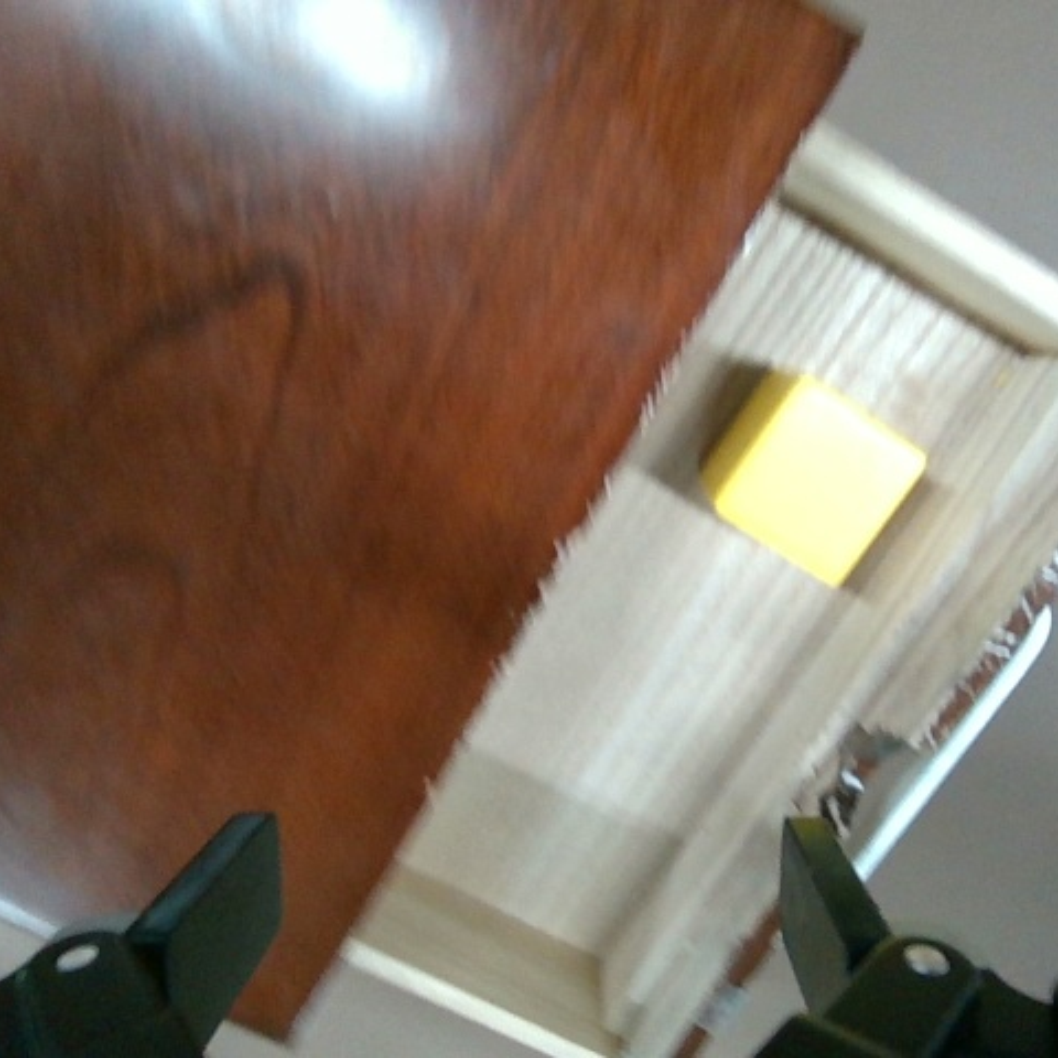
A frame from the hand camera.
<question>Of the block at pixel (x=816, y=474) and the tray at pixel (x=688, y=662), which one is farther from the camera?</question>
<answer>The tray.</answer>
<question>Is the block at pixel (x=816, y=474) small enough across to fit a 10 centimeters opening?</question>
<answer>Yes.</answer>
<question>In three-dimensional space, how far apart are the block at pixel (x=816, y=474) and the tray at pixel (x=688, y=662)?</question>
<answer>102 millimeters.</answer>
